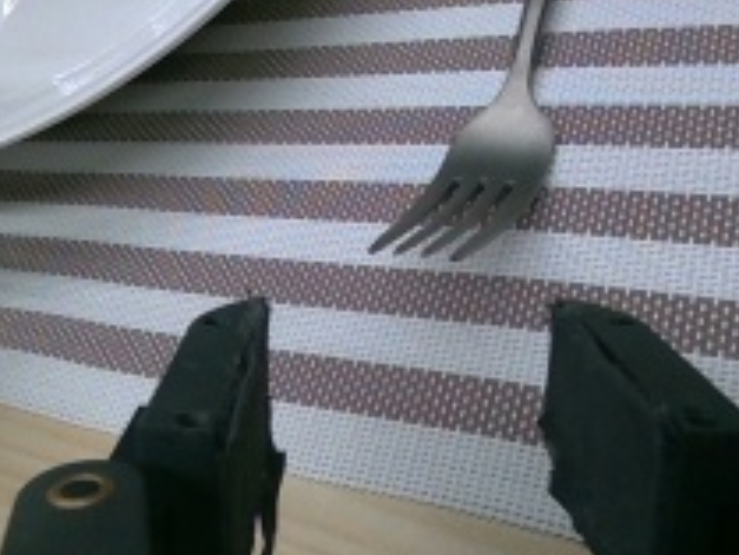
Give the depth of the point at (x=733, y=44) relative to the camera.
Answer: 17 cm.
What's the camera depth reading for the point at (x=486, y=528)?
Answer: 13 cm.
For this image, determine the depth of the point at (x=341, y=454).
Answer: 15 cm.
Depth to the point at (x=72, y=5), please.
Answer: 26 cm.
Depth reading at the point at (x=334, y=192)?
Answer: 19 cm.
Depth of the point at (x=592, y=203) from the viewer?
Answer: 16 cm.
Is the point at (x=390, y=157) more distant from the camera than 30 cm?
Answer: No.
